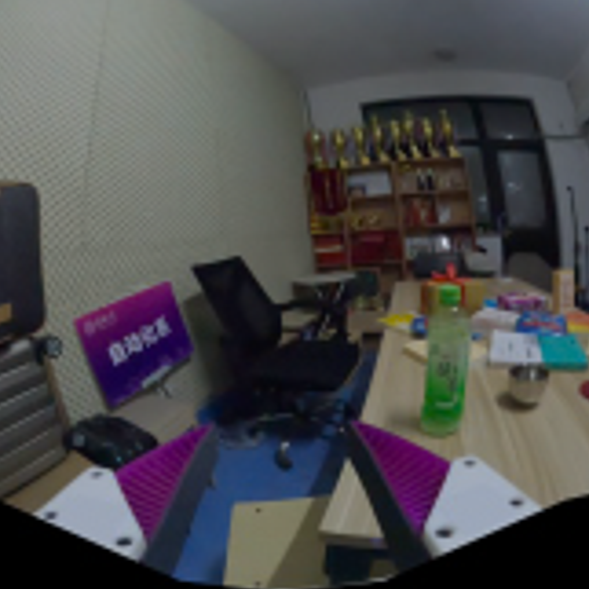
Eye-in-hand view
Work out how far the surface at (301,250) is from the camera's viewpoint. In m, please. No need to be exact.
3.2 m.
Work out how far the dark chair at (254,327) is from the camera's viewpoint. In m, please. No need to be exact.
1.6 m.
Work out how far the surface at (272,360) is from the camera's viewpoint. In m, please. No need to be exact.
1.6 m.
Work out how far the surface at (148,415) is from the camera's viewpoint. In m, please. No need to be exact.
1.1 m.
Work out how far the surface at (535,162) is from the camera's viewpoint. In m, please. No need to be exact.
2.6 m.
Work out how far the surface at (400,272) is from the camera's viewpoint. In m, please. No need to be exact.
3.3 m.
